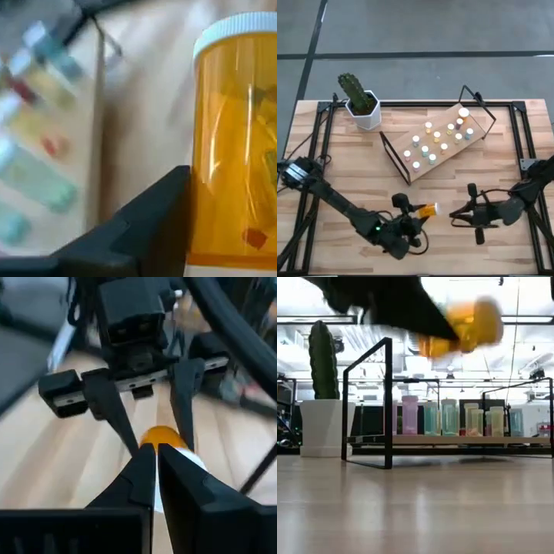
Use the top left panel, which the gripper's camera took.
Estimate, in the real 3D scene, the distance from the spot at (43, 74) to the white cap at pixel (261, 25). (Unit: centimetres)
Approx. 32.5 cm
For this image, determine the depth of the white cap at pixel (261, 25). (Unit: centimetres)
Approx. 9.3 cm
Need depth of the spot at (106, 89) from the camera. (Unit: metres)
Approx. 0.481 m
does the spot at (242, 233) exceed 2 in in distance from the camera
Yes
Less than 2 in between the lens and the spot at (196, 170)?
No
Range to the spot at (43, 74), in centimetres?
Approx. 39.2 cm
